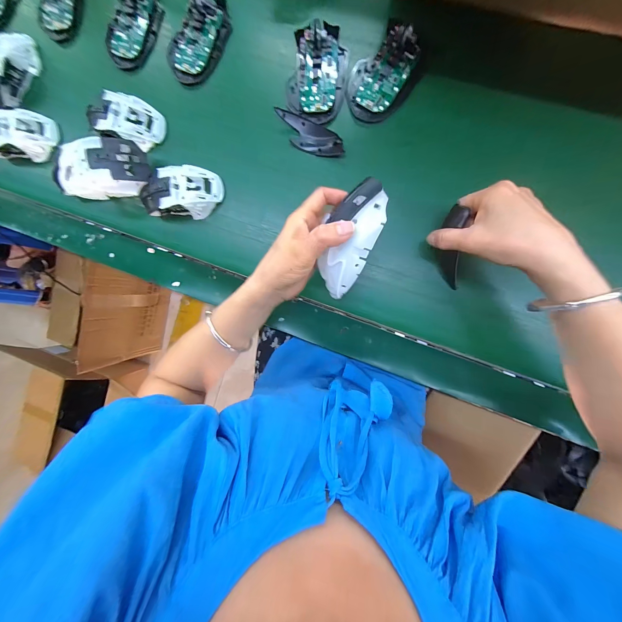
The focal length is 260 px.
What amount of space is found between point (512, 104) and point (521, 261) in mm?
239

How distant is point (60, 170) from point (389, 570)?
546 millimetres

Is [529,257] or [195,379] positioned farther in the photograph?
[195,379]

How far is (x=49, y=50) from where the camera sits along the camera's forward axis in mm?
395

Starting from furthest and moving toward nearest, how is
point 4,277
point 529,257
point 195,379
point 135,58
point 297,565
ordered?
point 4,277, point 135,58, point 195,379, point 529,257, point 297,565

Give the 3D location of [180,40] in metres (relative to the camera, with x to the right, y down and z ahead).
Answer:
(-0.178, -0.370, 0.357)

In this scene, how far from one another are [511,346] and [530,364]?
29 millimetres

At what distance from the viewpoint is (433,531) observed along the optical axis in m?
0.190

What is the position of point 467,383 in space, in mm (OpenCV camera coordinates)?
(202, 94, 338)

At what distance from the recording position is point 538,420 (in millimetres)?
320

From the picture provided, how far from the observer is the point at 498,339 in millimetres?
354

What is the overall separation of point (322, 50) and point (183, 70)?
19.3cm

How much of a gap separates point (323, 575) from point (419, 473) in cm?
11.8

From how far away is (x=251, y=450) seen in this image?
0.214 m

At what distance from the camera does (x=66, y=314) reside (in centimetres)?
103.1

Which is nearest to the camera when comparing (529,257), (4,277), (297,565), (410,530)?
(297,565)

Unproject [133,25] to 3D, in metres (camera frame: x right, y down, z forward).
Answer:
(-0.248, -0.398, 0.365)

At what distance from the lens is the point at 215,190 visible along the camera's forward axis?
36.0 centimetres

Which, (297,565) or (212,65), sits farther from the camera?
(212,65)

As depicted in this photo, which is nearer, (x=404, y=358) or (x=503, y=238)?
(x=503, y=238)

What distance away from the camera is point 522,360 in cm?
34.1

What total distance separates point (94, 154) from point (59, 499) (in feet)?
1.210

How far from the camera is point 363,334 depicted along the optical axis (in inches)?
13.65
